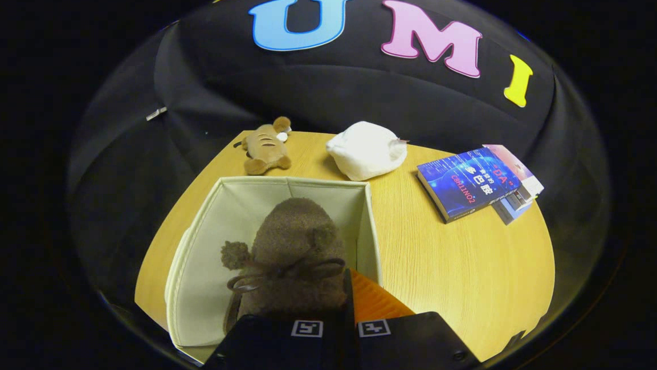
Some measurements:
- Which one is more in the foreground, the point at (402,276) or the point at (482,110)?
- the point at (402,276)
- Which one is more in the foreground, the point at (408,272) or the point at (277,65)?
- the point at (408,272)
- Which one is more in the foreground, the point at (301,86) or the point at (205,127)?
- the point at (301,86)
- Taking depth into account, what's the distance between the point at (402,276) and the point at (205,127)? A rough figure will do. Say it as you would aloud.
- ninety-nine centimetres
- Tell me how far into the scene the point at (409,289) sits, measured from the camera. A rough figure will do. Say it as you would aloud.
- twenty-six centimetres
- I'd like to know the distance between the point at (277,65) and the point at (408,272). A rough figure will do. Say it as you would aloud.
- seventy-six centimetres
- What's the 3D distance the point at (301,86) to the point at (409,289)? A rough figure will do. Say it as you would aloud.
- seventy-one centimetres
